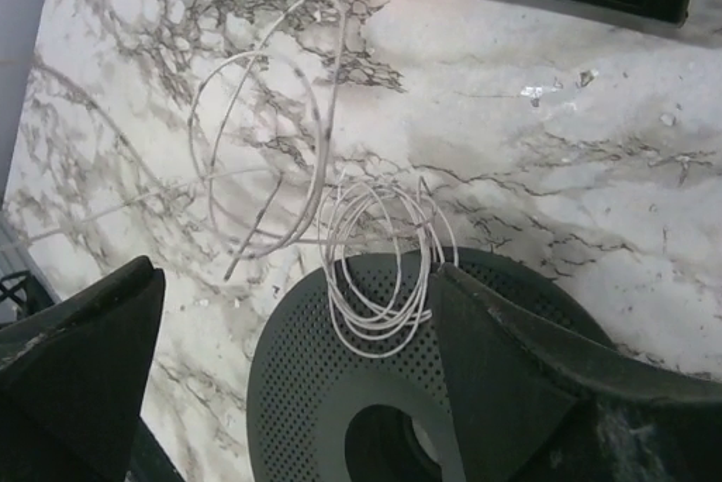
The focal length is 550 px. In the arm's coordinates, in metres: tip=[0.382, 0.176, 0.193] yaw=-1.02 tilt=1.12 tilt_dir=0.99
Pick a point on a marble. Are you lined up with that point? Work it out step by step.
Marble: pixel (615, 182)
Going straight down, the gripper lands at: (505, 262)
Offset right in the image ≈ 0.041 m
Offset up in the image ≈ 0.037 m
Image right, in the arm's axes = (cos(yaw), sin(yaw)) = (cos(-1.02), sin(-1.02)) = (0.523, -0.852)
Image up, in the arm's axes = (-sin(yaw), cos(yaw)) = (0.852, 0.523)
Move = offset right × image right + offset up × image up = 0.041 × (0.523, -0.852) + 0.037 × (0.852, 0.523) = (0.053, -0.016) m
Target = tip + move = (0.382, 0.176) + (0.053, -0.016) = (0.435, 0.160) m
Length of the move = √(0.053² + (-0.016)²) = 0.055 m
Lined up (within 0.02 m)? 0.055 ≥ 0.02, so no
